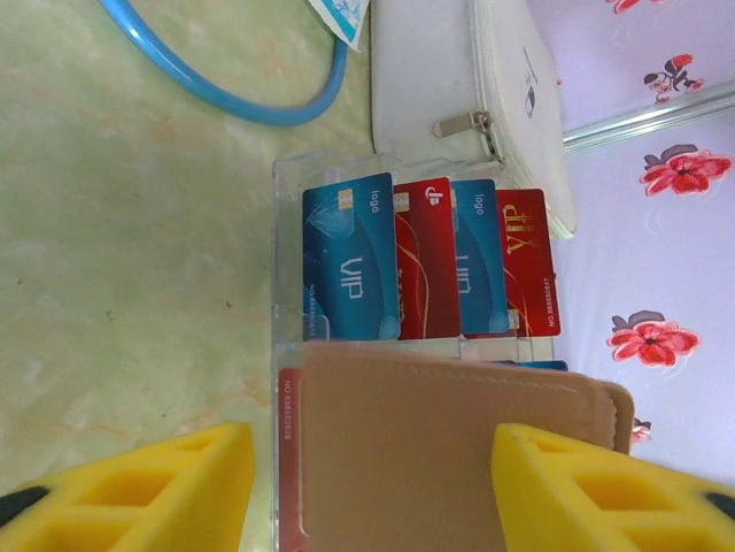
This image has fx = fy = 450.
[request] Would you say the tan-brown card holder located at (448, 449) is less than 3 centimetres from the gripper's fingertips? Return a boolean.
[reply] True
